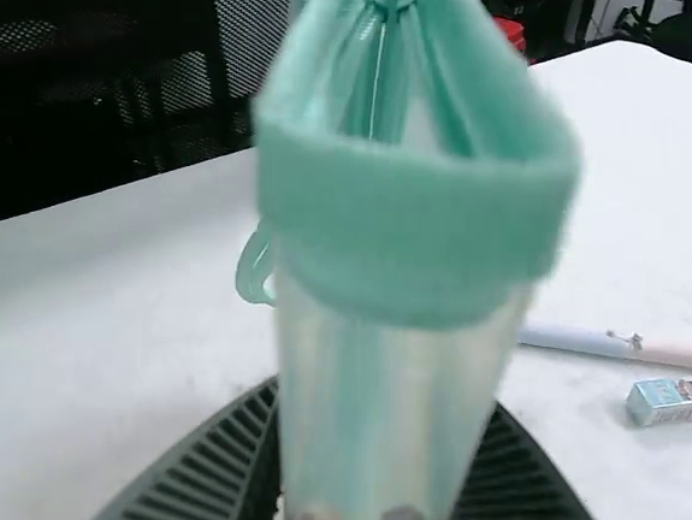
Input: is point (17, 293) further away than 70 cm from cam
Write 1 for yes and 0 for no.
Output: 0
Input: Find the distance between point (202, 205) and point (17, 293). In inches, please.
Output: 5.5
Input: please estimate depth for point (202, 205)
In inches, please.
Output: 16.5
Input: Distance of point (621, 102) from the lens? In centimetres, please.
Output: 52.0
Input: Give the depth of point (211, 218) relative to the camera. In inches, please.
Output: 16.0
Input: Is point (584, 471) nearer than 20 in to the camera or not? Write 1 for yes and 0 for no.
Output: 1
